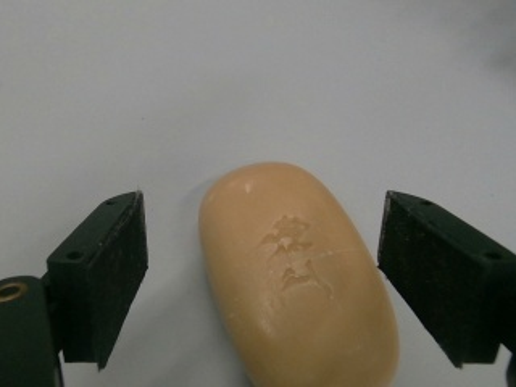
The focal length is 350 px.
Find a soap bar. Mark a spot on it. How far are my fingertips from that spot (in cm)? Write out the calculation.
Where the fingertips would meet: at (255, 216), depth ≈ 11.4 cm
Soap bar: at (299, 273), depth ≈ 11.4 cm
Forward = object depth − fingertip depth = 11.4 − 11.4 = 0.0 cm
Right of the fingertips ≈ 1.4 cm
Down from the fingertips ≈ 1.9 cm
Total distance = √(forward² + right² + down²) = √(0.0² + 1.4² + 1.9²) = 2.4 cm
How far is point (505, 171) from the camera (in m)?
0.17
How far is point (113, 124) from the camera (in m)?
0.17
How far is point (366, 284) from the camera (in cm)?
11.4
